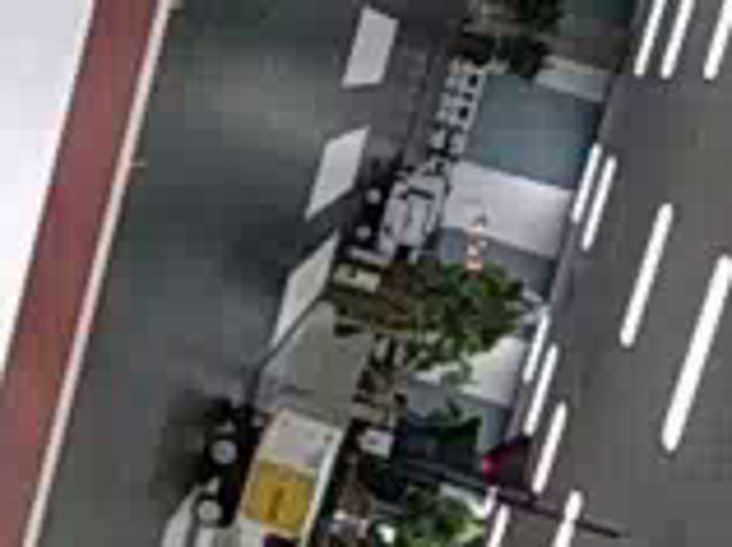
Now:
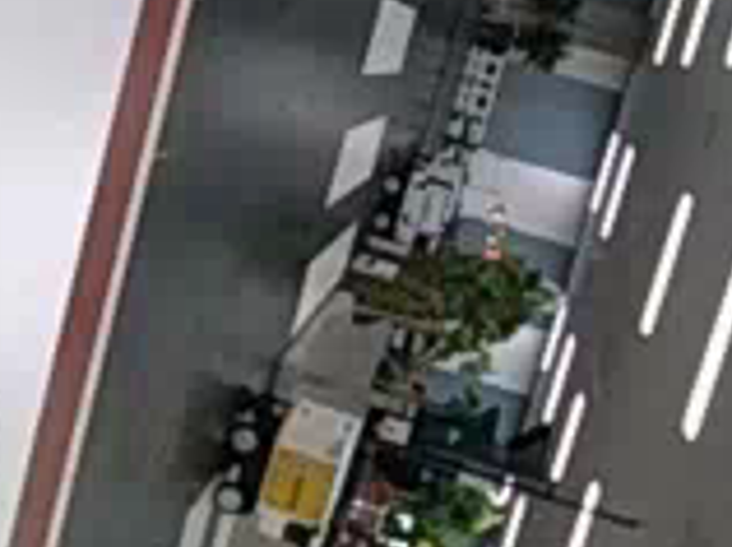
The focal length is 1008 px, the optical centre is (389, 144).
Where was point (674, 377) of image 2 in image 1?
[654, 387]
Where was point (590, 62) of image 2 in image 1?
[572, 74]
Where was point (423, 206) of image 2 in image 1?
[405, 217]
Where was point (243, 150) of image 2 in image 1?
[222, 160]
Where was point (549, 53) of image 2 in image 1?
[530, 64]
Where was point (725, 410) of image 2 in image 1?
[705, 419]
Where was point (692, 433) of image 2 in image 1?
[672, 443]
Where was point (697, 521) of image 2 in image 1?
[677, 531]
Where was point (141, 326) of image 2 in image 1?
[118, 337]
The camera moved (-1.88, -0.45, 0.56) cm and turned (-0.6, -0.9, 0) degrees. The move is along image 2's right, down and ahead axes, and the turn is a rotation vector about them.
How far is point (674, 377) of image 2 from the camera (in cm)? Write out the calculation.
In image 1: (654, 387)
Lens distortion: small
With the camera's turn undone = (654, 387) rotated by (0.6, 0.9, 0) degrees = (670, 377)
Parallax in x = 670 - 674 = -4 px, too small to triangulate
Depth by eye: about 719.2 cm
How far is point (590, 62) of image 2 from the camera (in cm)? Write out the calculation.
In image 1: (572, 74)
Lens distortion: small
With the camera's turn undone = (572, 74) rotated by (0.6, 0.9, 0) degrees = (589, 63)
Parallax in x = 589 - 590 = -1 px, too small to triangulate
Depth by eye: about 1453.8 cm
